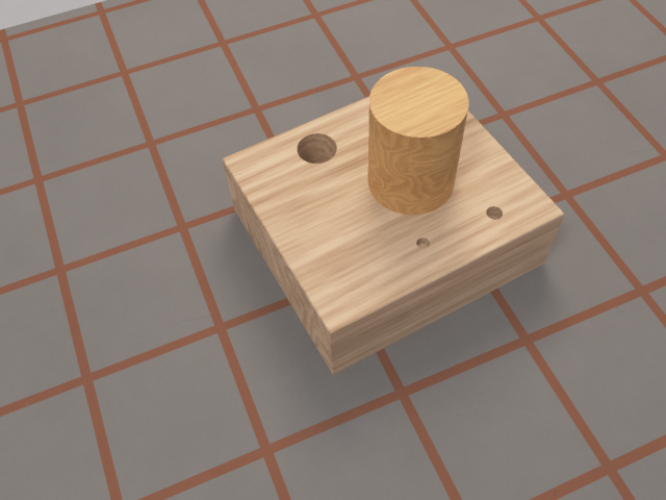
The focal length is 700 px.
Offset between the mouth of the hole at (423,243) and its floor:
0.4 cm
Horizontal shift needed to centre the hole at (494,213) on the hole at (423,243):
3.4 cm
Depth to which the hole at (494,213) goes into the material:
0.6 cm
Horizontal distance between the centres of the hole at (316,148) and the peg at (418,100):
4.5 cm
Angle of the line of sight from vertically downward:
34°
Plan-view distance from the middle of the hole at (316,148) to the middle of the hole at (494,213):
8.3 cm
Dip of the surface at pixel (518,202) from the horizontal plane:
0°
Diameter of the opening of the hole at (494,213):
0.7 cm
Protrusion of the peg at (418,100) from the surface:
4.7 cm
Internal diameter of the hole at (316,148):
1.8 cm
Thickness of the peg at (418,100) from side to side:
3.7 cm
